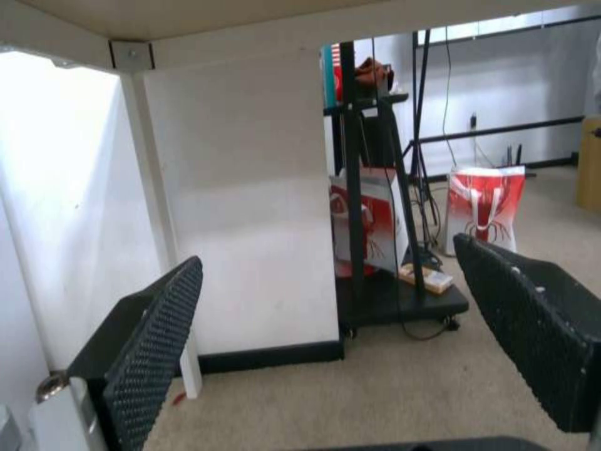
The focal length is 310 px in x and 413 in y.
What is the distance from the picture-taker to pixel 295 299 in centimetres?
92.8

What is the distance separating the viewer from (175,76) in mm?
788

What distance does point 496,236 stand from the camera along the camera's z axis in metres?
1.36

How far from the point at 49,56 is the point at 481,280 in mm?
625

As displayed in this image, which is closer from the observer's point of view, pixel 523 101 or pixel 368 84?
pixel 368 84

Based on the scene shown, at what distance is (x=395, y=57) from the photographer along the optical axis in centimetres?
267.3

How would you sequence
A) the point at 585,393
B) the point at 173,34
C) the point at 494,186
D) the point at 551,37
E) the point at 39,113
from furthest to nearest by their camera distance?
the point at 551,37, the point at 494,186, the point at 39,113, the point at 173,34, the point at 585,393

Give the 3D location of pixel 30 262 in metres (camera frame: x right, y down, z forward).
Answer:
(-0.817, 0.065, 0.904)

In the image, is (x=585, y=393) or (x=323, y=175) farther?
(x=323, y=175)

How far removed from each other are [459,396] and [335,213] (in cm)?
59.5

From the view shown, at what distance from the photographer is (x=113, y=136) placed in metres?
0.82

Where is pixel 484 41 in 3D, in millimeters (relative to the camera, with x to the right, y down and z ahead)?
(1628, -1282, 2689)

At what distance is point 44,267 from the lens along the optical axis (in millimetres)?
909

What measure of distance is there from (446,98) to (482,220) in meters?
1.76

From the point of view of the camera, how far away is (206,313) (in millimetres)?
942

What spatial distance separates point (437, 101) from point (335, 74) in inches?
85.03

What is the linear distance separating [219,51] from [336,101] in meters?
0.47

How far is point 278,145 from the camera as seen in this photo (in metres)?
0.83

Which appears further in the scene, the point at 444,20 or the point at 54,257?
the point at 54,257

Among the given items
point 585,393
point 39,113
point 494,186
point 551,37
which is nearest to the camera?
point 585,393

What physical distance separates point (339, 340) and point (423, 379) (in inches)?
9.94

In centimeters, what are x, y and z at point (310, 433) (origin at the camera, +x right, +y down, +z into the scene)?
(2.2, 37.0, 75.0)

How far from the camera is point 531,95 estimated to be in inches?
109.51
